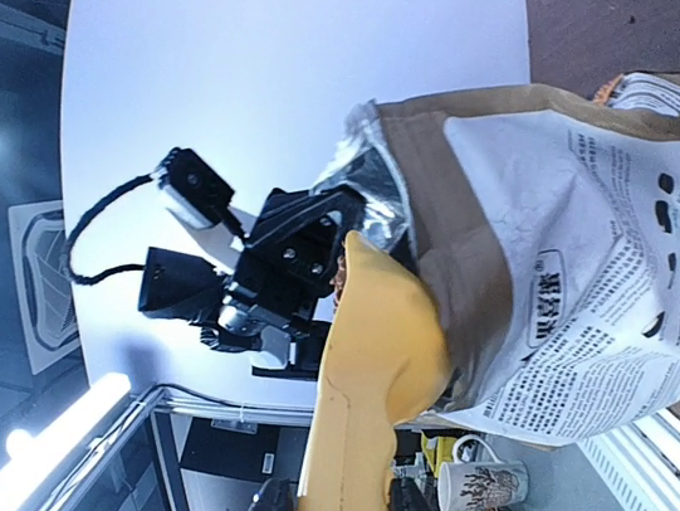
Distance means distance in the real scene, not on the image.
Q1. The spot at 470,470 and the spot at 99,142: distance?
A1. Somewhere around 90.2 cm.

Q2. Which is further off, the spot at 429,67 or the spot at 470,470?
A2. The spot at 429,67.

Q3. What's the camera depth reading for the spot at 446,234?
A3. I'd estimate 15.7 cm.

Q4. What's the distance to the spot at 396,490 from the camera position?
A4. I'd estimate 8.2 cm.

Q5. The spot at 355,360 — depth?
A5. Approximately 12.6 cm.

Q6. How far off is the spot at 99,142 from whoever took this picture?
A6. The spot at 99,142 sits about 74.0 cm away.

